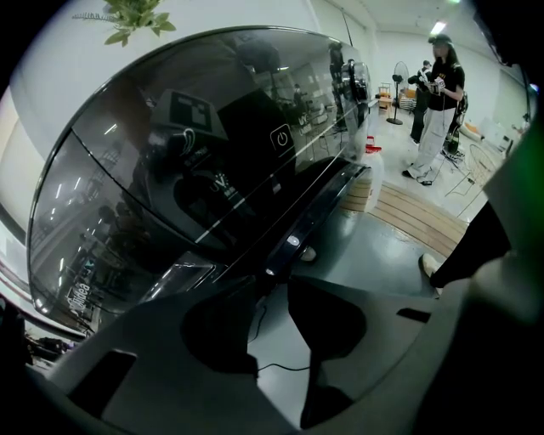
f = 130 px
Prompt: How far into the scene is the point at x=378, y=203, counting from the camera, in centimetres? Just the number.
Response: 86.4

Prompt: Given 3 cm, is the point at x=180, y=213 nearer the camera than that? Yes or no?
Response: No.

Prompt: the depth at the point at x=182, y=214, in centimetres? Just the number.
Response: 6.6

Prompt: How far does the point at x=378, y=203 sit from the point at x=182, y=214, in centimetres? Just the number.
Response: 122.2

Prompt: Guess how far the point at x=276, y=184 is from the lens. Answer in centimetres. Just the number.
Response: 10.3

Prompt: Depth to the point at x=190, y=216, please. Answer in centimetres. Just the number.
Response: 7.0

